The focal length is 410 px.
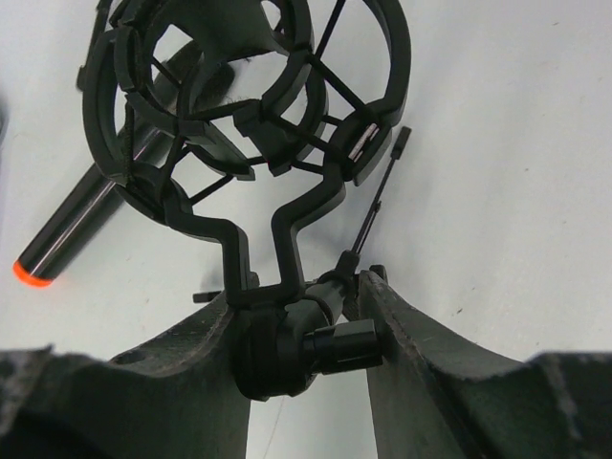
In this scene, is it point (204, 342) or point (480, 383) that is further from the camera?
point (204, 342)

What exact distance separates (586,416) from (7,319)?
45.7 centimetres

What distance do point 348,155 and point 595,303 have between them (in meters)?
0.244

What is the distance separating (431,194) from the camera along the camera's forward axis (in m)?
0.289

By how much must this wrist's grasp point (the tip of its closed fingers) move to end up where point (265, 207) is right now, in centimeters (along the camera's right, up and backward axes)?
(-3.3, 3.5, -16.9)

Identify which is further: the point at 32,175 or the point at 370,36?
the point at 32,175

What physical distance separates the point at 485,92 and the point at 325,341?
25.1cm

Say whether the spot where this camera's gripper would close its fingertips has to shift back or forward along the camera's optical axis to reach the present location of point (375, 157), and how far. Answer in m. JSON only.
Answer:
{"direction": "back", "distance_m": 0.036}

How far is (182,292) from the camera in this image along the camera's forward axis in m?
0.333

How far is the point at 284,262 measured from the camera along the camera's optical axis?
0.108 metres

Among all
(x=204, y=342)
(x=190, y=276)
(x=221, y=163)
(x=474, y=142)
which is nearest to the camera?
(x=204, y=342)

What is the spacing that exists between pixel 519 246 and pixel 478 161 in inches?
2.53

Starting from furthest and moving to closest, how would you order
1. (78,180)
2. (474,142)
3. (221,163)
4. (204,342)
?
(78,180), (474,142), (221,163), (204,342)

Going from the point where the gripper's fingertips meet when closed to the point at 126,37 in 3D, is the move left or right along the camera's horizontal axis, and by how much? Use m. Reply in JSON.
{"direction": "left", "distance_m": 0.050}

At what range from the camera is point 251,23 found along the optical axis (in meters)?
0.123

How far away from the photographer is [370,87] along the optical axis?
0.987ft

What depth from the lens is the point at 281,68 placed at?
12.47 inches

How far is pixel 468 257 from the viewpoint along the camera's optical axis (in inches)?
11.12

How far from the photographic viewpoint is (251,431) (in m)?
0.065

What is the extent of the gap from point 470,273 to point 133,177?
0.774 feet

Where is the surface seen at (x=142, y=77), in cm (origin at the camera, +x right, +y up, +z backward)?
(-4.4, 4.1, -11.2)

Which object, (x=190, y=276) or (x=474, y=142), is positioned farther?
(x=190, y=276)

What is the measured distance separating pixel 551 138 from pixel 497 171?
4.0cm

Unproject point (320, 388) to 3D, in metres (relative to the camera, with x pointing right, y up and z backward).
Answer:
(0.011, -0.119, -0.305)

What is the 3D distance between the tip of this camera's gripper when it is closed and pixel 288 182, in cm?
17.3

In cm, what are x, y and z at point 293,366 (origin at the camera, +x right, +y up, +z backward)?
(-0.3, -3.2, -9.7)

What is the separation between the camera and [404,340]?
0.273 ft
